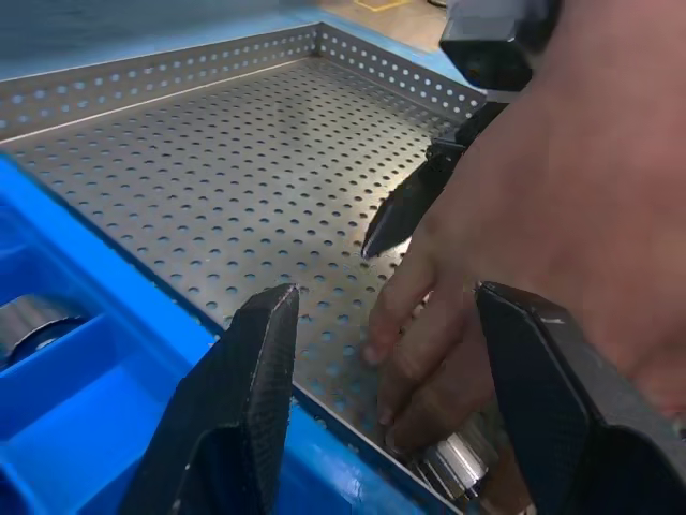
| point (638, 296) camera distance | 10.7 cm. |
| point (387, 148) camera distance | 38.7 cm. |
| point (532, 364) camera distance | 7.5 cm. |
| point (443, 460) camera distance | 16.9 cm. |
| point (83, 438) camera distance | 15.8 cm. |
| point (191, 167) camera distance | 30.8 cm. |
